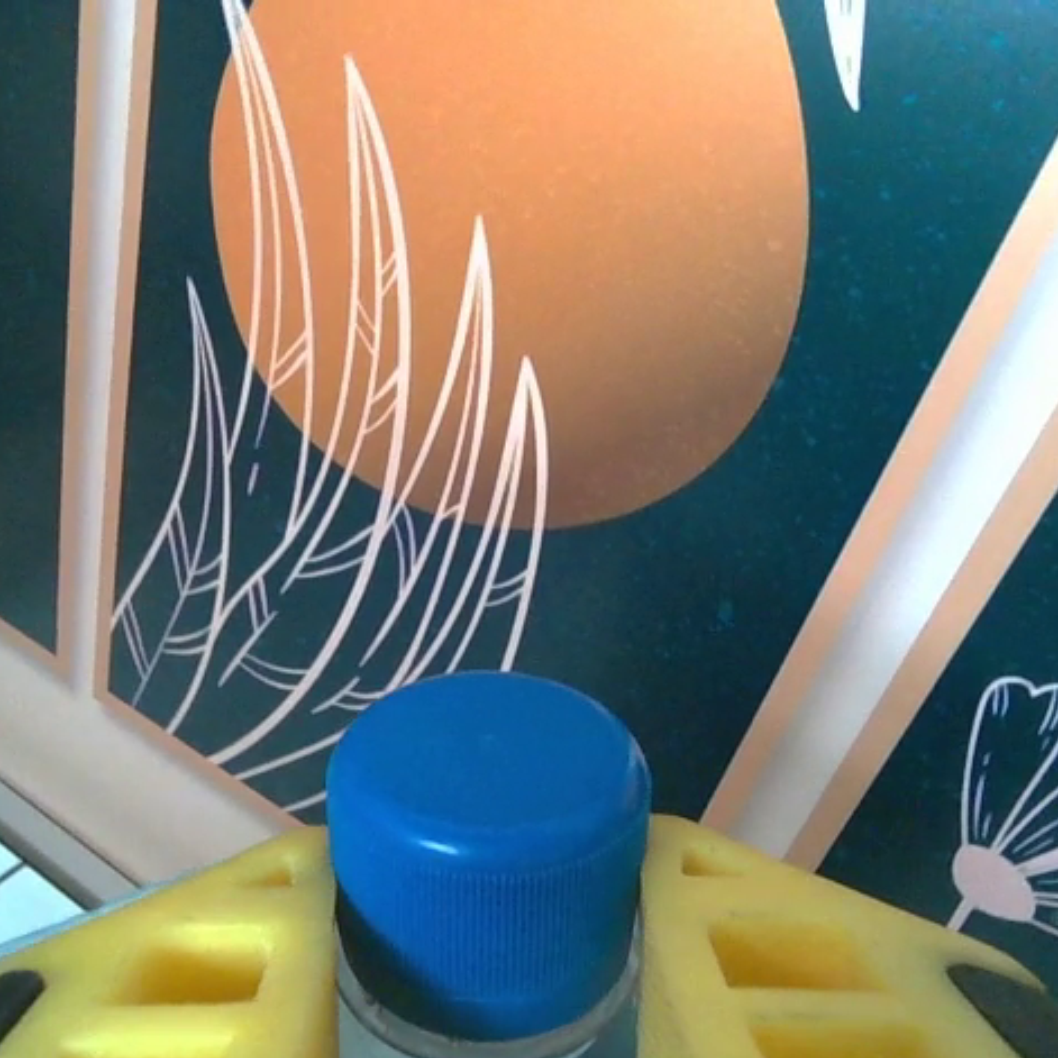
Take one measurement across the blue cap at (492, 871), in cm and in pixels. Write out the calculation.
True size: about 2.6 cm
Edges: (335, 871), (639, 871)
Size in the image = 639 - 335 = 304 px
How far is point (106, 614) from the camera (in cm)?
47.5
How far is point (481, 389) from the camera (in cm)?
32.2
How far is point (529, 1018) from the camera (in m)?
0.074
